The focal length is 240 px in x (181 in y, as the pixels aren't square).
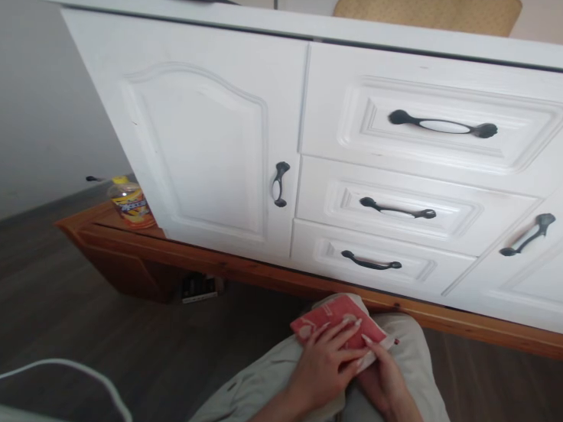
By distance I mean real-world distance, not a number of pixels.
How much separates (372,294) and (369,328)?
18.5 cm

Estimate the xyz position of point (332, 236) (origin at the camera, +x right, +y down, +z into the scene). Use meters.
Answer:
(0.118, 0.078, 0.546)

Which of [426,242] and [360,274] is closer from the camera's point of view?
[426,242]

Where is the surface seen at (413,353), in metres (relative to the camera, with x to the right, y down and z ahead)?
(0.272, 0.390, 0.488)

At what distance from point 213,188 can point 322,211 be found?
262mm

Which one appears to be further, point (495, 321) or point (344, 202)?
point (495, 321)

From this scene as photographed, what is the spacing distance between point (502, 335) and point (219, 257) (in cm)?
83.5

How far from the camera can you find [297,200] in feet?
1.646

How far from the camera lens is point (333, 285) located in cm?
68.4

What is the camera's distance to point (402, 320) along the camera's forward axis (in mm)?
597

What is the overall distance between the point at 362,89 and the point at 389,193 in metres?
0.226

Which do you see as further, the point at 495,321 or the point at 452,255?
the point at 495,321

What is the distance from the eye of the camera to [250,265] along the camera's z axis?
2.489 ft

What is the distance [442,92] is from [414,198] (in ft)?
0.738

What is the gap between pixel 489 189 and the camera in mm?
306

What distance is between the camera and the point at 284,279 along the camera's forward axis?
0.708 m

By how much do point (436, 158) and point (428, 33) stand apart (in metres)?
0.196

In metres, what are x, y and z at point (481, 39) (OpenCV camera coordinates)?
(0.201, -0.235, 0.180)

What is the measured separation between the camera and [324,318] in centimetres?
52.6

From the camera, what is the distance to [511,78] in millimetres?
190

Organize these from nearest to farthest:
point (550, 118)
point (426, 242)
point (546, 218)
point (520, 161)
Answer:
1. point (550, 118)
2. point (520, 161)
3. point (546, 218)
4. point (426, 242)

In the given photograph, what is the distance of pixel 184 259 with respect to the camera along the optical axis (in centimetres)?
84.4

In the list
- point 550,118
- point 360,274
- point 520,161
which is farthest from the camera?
point 360,274
